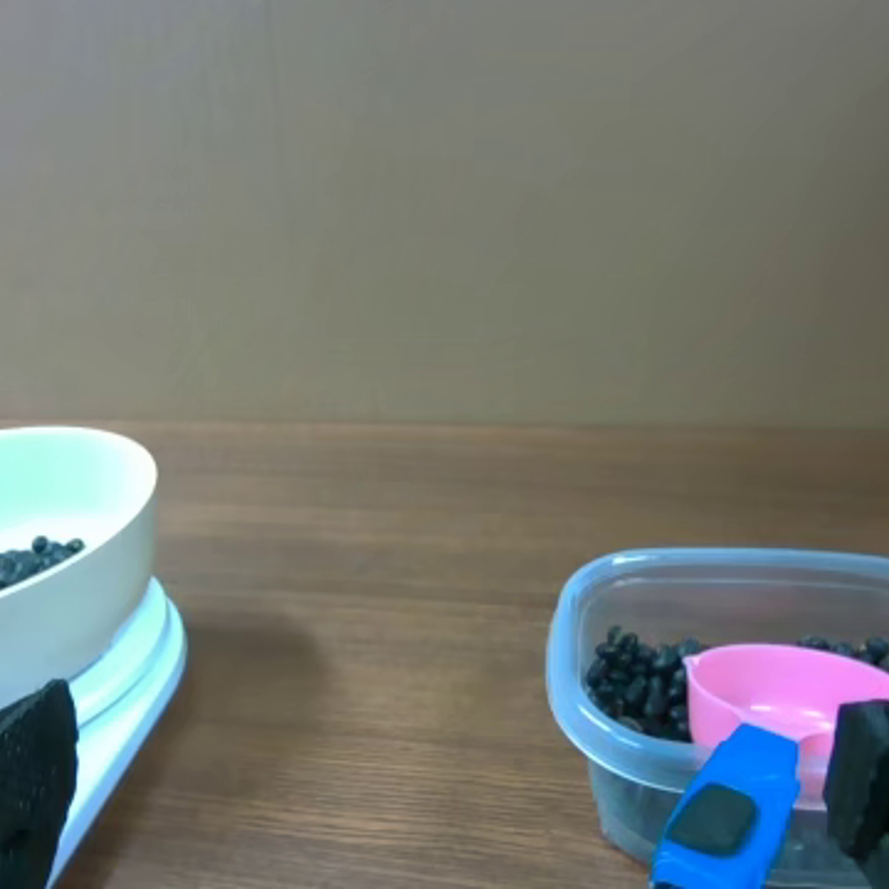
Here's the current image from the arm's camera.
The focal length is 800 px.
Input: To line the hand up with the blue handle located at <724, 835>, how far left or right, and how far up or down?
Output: Right: 2 in, then down: 3 in
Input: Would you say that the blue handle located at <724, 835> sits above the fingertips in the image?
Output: No
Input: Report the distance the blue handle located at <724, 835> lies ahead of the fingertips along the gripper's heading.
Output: About 2 in
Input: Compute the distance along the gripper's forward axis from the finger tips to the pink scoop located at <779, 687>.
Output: About 6 in
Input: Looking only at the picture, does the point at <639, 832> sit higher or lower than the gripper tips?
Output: Lower
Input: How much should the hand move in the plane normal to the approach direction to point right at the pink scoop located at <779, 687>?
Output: Right: 5 in, then down: 5 in
